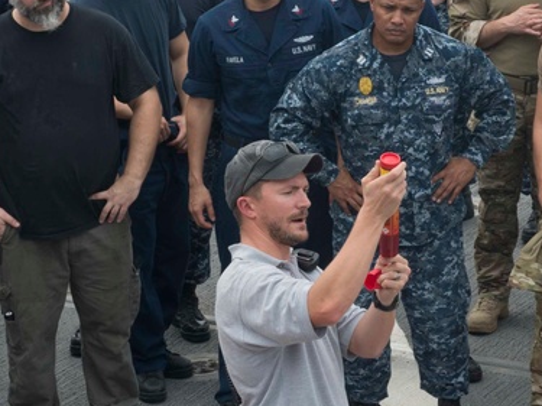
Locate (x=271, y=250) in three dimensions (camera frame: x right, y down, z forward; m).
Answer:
(0.00, 0.14, 5.20)

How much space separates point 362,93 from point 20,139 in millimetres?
1445

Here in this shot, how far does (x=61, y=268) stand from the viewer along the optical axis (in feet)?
25.8

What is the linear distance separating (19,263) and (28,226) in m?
0.18

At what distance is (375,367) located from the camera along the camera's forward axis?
781cm

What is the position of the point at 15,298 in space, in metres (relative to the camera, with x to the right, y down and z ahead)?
(-1.10, 0.41, 7.84)

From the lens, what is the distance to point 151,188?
8516mm

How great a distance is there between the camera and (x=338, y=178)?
25.2 ft

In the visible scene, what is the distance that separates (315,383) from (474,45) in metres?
3.67

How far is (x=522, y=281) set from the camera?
7.49 meters

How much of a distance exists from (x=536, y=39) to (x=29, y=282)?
103 inches

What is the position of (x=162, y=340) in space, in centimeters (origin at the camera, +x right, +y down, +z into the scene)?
(-51, 65, 864)

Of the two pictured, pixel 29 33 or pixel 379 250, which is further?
pixel 29 33

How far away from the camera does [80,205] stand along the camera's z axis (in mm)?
7797

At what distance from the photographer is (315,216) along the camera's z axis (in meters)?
8.14

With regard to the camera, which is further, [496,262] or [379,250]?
[496,262]

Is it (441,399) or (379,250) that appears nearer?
(379,250)

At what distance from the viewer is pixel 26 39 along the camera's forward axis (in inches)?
301

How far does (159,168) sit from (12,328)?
1.12m

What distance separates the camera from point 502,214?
29.0ft

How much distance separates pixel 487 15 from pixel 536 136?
3.90 ft
